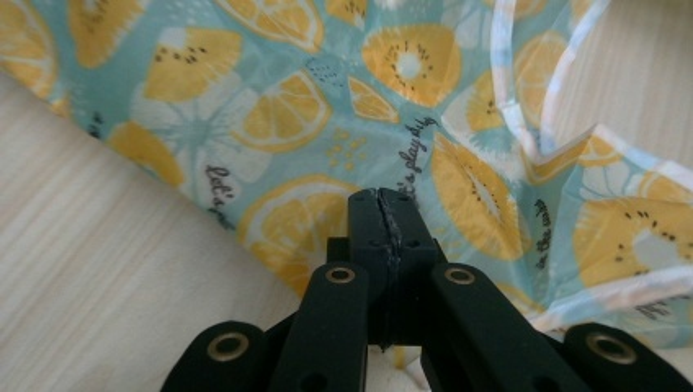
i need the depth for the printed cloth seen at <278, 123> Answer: 4.4 in.
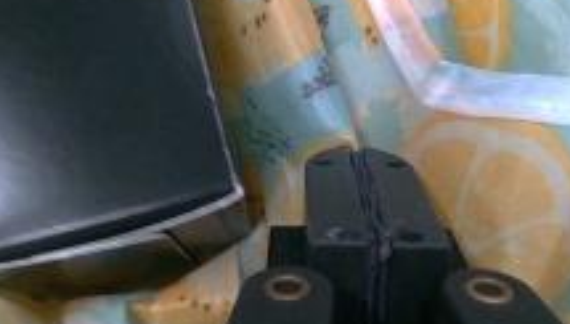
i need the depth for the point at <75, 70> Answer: 3.8 in.
